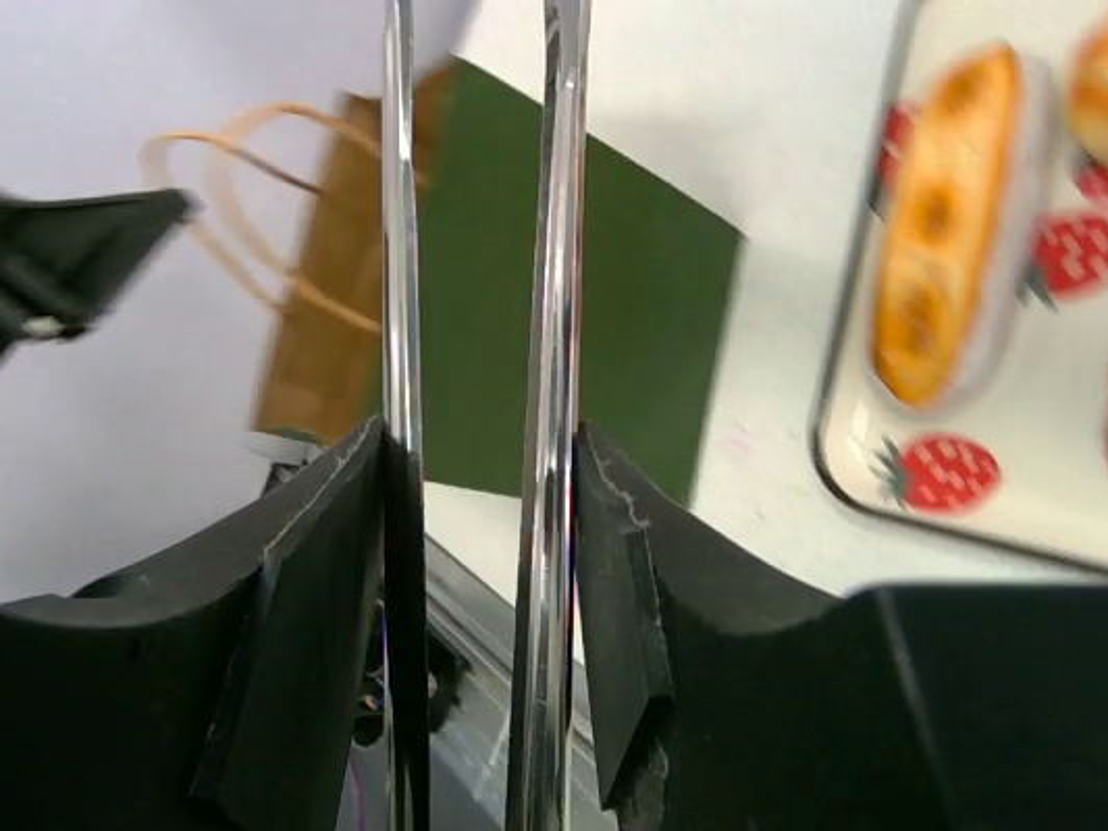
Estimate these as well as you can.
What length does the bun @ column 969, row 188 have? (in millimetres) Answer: 205
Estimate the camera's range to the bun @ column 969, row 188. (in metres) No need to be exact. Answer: 0.42
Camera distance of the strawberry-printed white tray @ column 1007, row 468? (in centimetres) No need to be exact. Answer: 42
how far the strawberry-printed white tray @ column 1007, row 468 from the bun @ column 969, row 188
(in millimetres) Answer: 148
